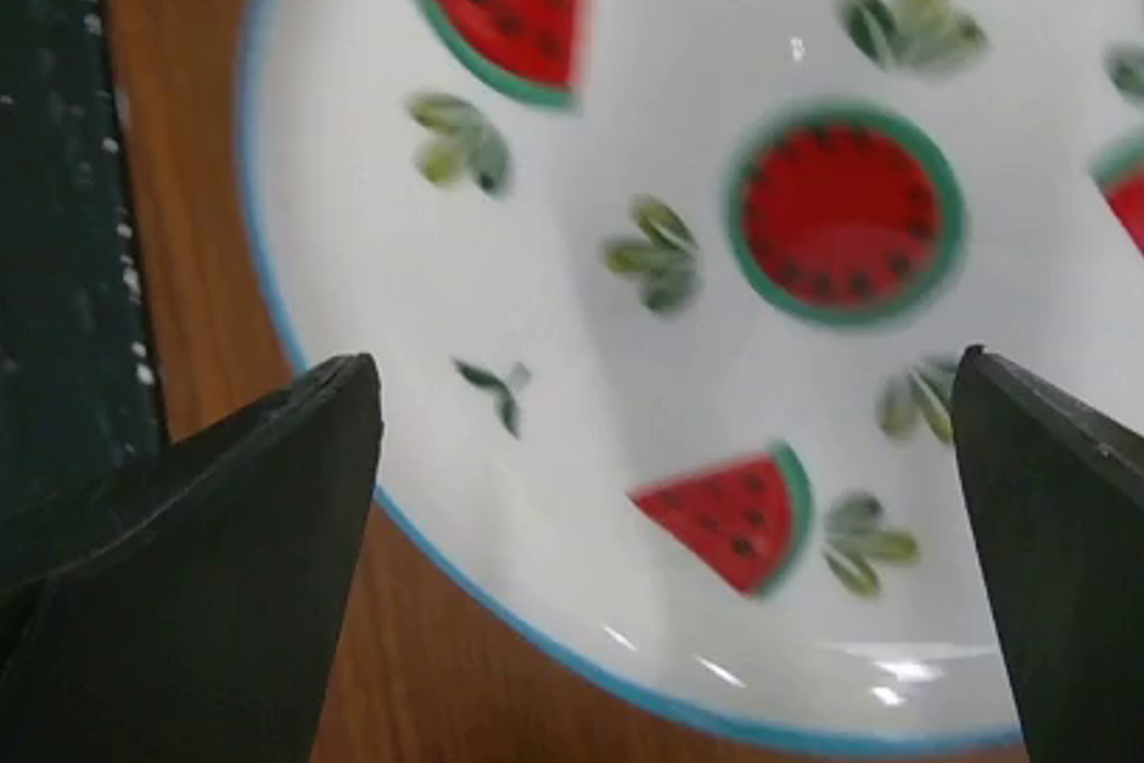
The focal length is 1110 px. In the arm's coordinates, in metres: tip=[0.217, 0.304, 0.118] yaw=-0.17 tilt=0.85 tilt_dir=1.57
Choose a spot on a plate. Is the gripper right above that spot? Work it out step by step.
Plate: at (772, 18)
Where the gripper would land: (723, 327)
Offset right in the picture ≈ 0.010 m
Offset up in the picture ≈ 0.053 m
Picture right, in the arm's axes = (cos(yaw), sin(yaw)) = (cos(-0.17), sin(-0.17)) = (0.986, -0.169)
Picture up, in the arm's axes = (-sin(yaw), cos(yaw)) = (0.169, 0.986)
Move = offset right × picture right + offset up × picture up = 0.010 × (0.986, -0.169) + 0.053 × (0.169, 0.986) = (0.019, 0.051) m
Goal = tip + move = (0.217, 0.304) + (0.019, 0.051) = (0.236, 0.355) m
Length of the move = √(0.019² + 0.051²) = 0.054 m
Lined up (within 0.02 m)? 0.054 ≥ 0.02, so no
